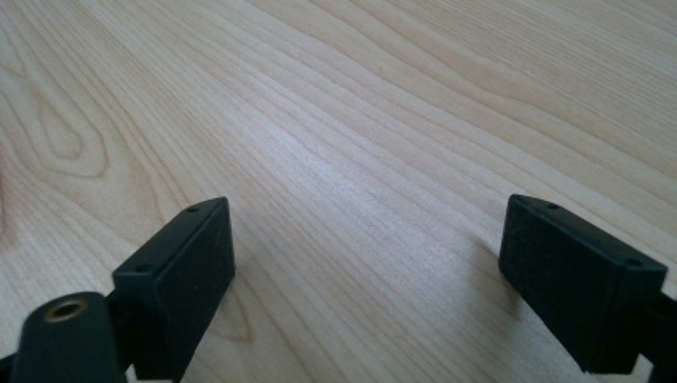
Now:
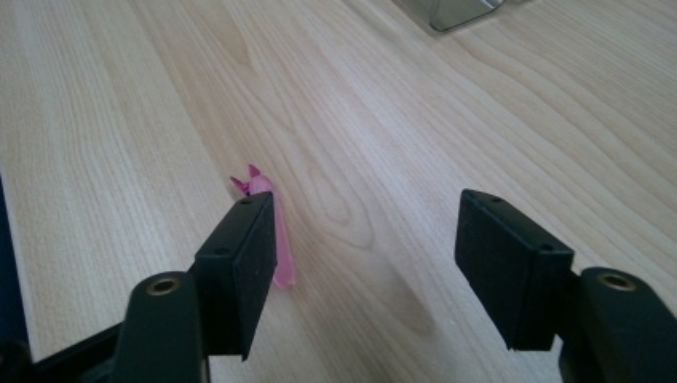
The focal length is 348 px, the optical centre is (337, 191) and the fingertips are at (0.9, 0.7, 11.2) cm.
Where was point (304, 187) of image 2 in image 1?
[30, 130]
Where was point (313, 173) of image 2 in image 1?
[44, 114]
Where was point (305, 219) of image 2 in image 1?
[26, 161]
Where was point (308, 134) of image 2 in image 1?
[44, 77]
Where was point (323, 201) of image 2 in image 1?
[52, 140]
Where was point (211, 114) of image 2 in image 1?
out of view
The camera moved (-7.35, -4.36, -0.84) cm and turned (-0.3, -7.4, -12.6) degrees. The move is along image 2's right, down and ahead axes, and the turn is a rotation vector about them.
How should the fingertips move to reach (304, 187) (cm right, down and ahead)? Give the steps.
Same point in image 1: (30, 130)
Lens distortion: small
Corrected for the turn = (30, 130) rotated by (0.3, 7.4, 12.6) degrees = (120, 79)
Parallax in x = 120 - 304 = -184 px
Pixels from centre = 120 - 337 = -217 px
Depth = (focal length × move right - pixels from centre × move ahead) / parallax = (348 × (-7.35) - (-217) × (-0.84)) / (-184) = (-2557.8 - 182.28) / (-184) = -2740.08 / (-184) = 14.9 cm
Right of the camera = (x - centre x) × depth / focal length = (304 - 337) × 14.9 / 348 = -1.4 cm
Down from the camera = (y - centre y) × depth / focal length = (187 - 191) × 14.9 / 348 = -0.2 cm
From the fingertips = (right, down, depth) - fingertips = (-1.4, -0.2, 14.9) - (0.9, 0.7, 11.2) = (-2.3, -0.9, 3.7) cm
Would closing now pinch that exact spot? no
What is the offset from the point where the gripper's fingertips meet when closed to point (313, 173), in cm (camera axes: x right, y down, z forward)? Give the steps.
Same point in image 1: (44, 114)
Lens distortion: small
Corrected for the turn = (44, 114) rotated by (0.3, 7.4, 12.6) degrees = (134, 67)
Parallax in x = 134 - 313 = -179 px
Pixels from centre = 134 - 337 = -203 px
Depth = (focal length × move right - pixels from centre × move ahead) / parallax = (348 × (-7.35) - (-203) × (-0.84)) / (-179) = (-2557.8 - 170.52) / (-179) = -2728.32 / (-179) = 15.2 cm
Right of the camera = (x - centre x) × depth / focal length = (313 - 337) × 15.2 / 348 = -1.0 cm
Down from the camera = (y - centre y) × depth / focal length = (173 - 191) × 15.2 / 348 = -0.8 cm
From the fingertips = (right, down, depth) - fingertips = (-1.0, -0.8, 15.2) - (0.9, 0.7, 11.2) = (-1.9, -1.5, 4.0) cm
Would closing now pinch that exact spot? no
